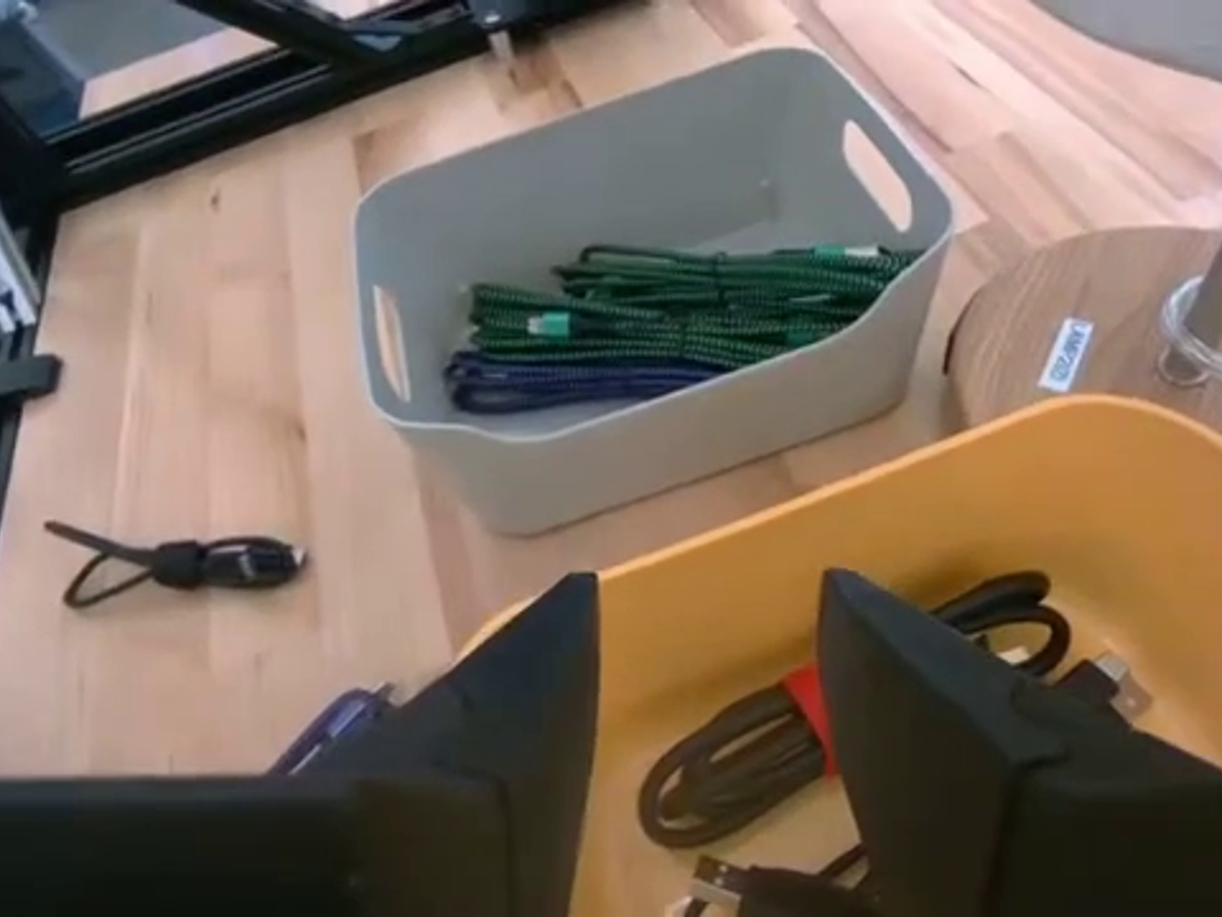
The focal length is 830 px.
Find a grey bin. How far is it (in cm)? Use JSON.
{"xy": [703, 164], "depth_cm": 35.1}
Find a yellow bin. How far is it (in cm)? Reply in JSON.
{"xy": [1093, 492], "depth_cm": 22.3}
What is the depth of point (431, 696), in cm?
6.9
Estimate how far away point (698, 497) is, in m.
0.31
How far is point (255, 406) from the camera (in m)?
0.39
